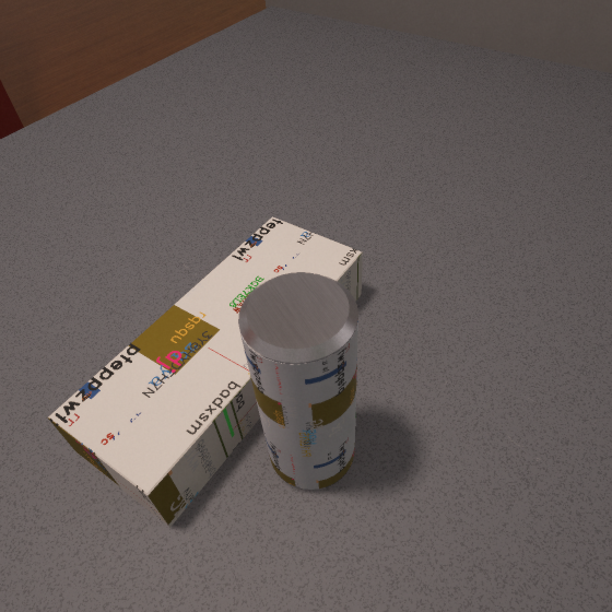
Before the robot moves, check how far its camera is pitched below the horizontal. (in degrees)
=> 47
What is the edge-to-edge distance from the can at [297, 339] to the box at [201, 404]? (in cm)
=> 1.5
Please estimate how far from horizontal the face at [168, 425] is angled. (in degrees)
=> 0
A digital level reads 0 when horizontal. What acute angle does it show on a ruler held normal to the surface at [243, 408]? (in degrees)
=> 0
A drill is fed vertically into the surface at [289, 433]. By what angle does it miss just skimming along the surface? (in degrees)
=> 0
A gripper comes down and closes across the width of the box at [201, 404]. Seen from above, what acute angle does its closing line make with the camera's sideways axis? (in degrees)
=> 38
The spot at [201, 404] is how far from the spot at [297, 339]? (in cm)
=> 10.9
